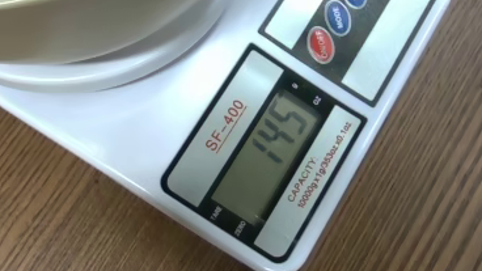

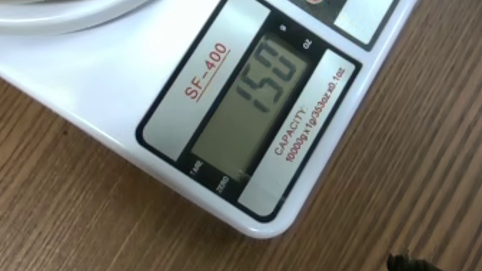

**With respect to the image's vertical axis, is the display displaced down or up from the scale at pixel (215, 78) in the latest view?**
down

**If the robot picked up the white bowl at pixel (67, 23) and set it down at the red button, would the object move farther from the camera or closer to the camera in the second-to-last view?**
farther

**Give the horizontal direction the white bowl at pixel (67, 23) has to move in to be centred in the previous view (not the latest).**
right

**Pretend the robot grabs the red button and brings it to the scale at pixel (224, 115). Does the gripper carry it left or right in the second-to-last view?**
left

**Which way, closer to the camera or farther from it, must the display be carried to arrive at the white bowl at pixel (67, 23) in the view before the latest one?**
closer

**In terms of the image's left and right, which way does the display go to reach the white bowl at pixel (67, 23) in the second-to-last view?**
left

